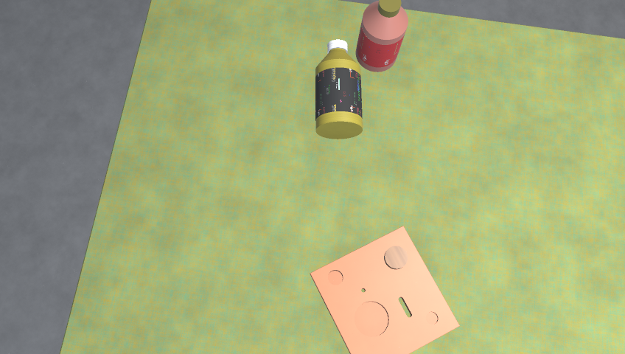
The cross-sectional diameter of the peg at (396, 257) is 3.1 cm.
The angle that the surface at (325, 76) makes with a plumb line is 52°.
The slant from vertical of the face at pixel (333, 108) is 72°.
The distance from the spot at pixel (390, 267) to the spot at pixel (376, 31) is 32.5 cm.
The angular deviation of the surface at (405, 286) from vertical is 90°.
